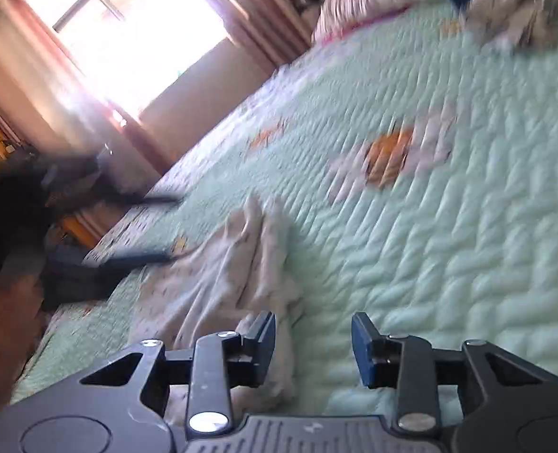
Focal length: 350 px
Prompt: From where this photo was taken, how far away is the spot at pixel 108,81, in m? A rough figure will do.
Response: 2.21 m.

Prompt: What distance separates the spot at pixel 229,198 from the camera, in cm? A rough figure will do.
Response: 52 cm.

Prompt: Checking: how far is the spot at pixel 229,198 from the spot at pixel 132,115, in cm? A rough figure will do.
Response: 207 cm.

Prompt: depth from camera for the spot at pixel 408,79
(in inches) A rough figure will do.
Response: 15 in.

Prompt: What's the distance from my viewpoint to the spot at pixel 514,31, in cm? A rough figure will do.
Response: 26 cm.

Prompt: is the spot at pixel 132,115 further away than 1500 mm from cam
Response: Yes.

